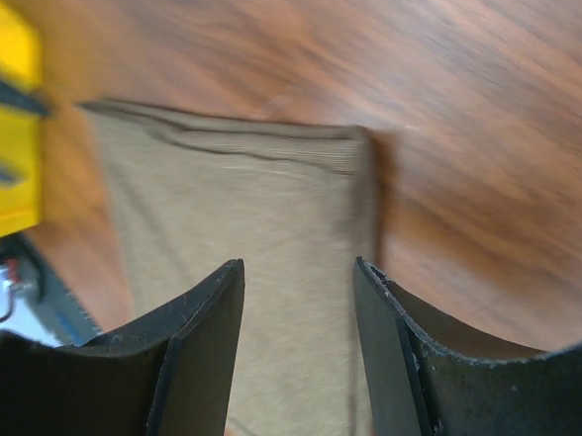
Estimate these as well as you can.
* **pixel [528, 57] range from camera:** 0.127m.
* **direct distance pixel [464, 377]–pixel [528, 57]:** 0.122m.
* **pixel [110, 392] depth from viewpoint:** 0.051m.
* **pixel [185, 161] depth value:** 0.251m.
